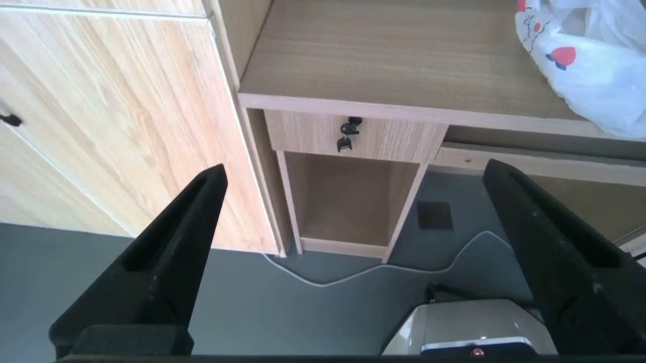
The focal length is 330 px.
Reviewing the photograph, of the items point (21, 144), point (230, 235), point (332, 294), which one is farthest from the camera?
point (332, 294)

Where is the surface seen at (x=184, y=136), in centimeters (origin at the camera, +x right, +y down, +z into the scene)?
(-24.3, -9.3, 58.0)

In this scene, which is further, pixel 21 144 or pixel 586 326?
pixel 21 144

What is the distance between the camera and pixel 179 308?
0.302 feet

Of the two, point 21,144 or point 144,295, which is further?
point 21,144

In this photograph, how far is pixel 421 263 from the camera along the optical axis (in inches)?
42.26

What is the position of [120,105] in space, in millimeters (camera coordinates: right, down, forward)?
(-325, -136, 531)

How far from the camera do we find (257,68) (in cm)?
51.1

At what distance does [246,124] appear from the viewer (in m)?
0.547

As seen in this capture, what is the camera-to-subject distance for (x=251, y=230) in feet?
2.853

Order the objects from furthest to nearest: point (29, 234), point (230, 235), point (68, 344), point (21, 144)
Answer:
point (29, 234)
point (230, 235)
point (21, 144)
point (68, 344)

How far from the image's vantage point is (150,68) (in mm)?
463

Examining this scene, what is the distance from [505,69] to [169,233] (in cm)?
56.9

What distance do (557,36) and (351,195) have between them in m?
0.719

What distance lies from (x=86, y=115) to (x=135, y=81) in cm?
15.0

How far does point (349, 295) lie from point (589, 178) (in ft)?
2.231

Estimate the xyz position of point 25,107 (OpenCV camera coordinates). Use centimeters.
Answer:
(-50.5, -14.1, 56.0)

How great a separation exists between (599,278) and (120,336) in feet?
0.347

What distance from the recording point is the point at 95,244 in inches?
44.39

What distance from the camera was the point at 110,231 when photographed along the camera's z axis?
987 millimetres

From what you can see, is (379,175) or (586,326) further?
(379,175)

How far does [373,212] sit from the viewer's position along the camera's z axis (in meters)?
1.028

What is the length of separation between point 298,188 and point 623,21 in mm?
647
